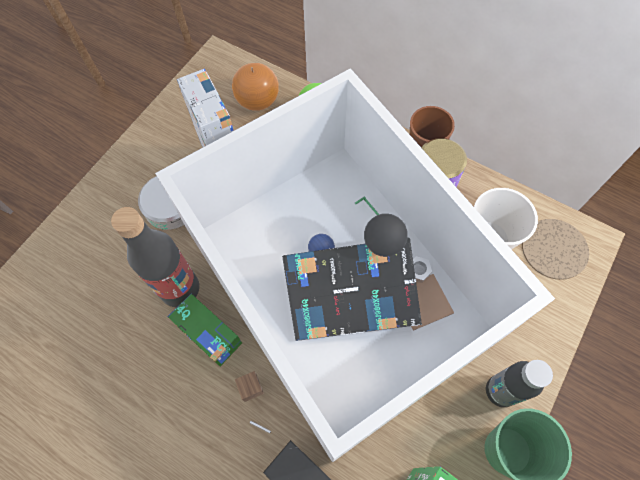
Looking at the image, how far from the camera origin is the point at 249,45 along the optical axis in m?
2.11

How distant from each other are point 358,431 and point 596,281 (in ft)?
1.51

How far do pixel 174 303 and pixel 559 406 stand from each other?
1.26 m

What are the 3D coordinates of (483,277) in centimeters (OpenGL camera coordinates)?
(21.3, -4.9, -68.8)

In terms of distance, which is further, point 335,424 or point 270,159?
point 270,159

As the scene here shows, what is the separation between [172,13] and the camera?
2183 mm

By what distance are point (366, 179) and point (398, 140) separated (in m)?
0.17

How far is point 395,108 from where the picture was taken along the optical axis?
139.6 cm

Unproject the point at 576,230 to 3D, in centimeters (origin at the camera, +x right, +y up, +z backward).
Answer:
(39.3, 1.5, -81.1)

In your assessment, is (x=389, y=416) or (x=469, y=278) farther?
(x=469, y=278)

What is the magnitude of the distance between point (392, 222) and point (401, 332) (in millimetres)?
176

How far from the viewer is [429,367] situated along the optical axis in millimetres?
730

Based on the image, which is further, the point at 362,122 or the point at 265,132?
the point at 362,122

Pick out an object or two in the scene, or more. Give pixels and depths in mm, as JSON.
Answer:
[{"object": "cup", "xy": [508, 215], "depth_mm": 788}, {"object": "ball", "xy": [385, 235], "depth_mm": 661}]

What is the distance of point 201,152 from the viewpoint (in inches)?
26.72

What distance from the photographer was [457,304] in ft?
2.51

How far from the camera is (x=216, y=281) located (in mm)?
788

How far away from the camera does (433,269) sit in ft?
2.59
